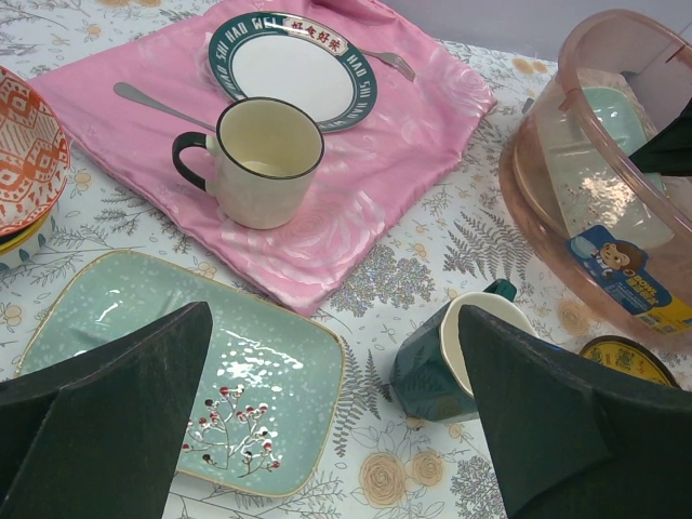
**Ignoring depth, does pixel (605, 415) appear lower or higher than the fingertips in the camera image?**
Lower.

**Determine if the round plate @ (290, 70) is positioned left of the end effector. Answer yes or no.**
Yes.

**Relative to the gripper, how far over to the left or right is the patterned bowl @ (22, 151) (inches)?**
9 in to the left.

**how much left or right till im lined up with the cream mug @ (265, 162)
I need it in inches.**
3 in to the left.

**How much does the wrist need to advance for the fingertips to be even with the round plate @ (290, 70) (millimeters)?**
421 mm.

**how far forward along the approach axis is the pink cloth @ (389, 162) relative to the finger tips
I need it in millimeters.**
317 mm.

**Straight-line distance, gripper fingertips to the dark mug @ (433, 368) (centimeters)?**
16 cm.

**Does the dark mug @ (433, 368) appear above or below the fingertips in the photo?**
Below.

